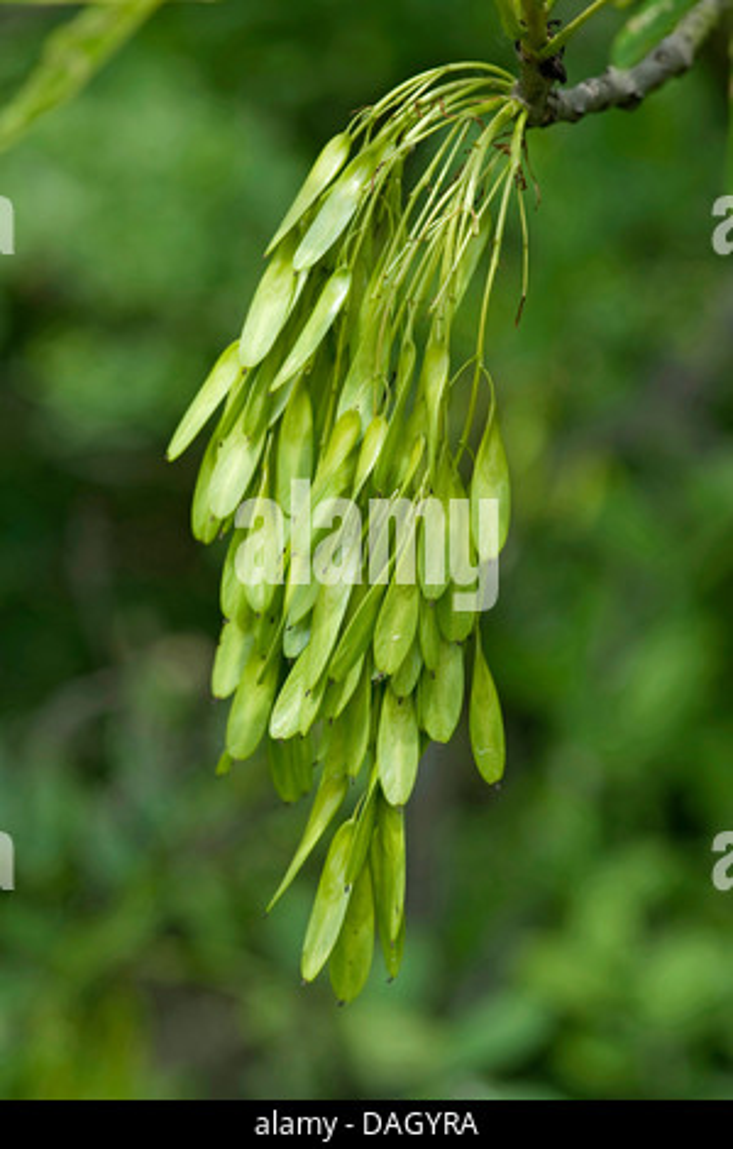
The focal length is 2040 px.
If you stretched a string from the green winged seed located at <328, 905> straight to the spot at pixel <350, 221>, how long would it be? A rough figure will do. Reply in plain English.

The real-world distance between the green winged seed located at <328, 905> and the spot at pixel <350, 221> is approximately 15 centimeters.

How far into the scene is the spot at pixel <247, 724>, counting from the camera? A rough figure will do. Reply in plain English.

Relative to the camera, the spot at pixel <247, 724> sits at a depth of 47 centimeters.

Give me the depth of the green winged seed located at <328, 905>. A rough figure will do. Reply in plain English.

The distance between the lens and the green winged seed located at <328, 905> is 46 centimeters.

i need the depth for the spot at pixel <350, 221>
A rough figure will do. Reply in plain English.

The spot at pixel <350, 221> appears at a camera distance of 46 centimeters.

